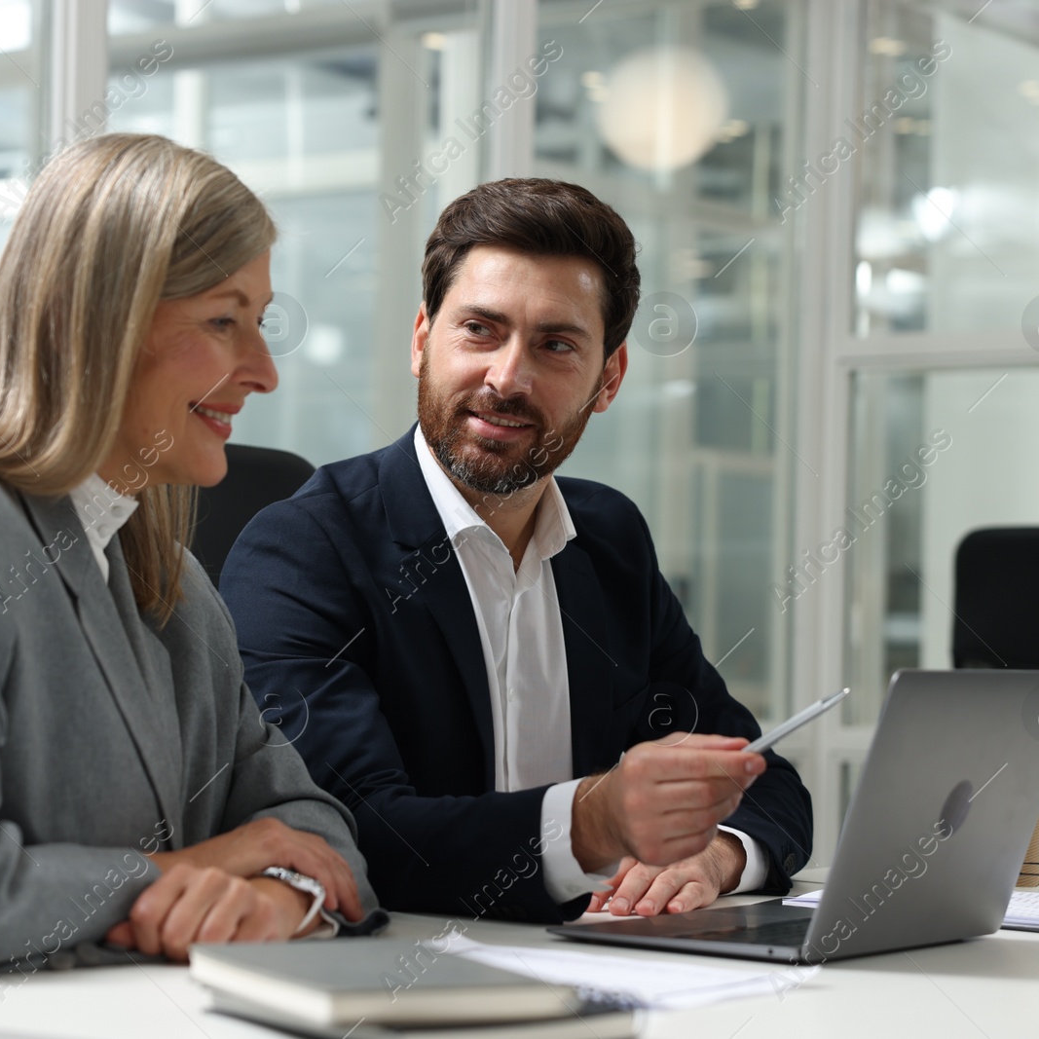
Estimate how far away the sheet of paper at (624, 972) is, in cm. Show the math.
Edge pixels: (432, 946), (803, 981)
Real size ≈ 28.6 cm
Apparent size = √((803 - 432)² + (981 - 946)²) = 373 px
Focal length ≈ 1640 px
Depth = focal length · real size / apparent size = 1640 · 28.6 / 373 = 125.7 cm
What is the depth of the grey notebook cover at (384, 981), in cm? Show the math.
Edge pixels: (206, 986), (569, 986)
Real size ≈ 22.3 cm
Apparent size = 569 - 206 = 363 px
Depth = focal length · real size / apparent size = 1640 · 22.3 / 363 = 100.7 cm
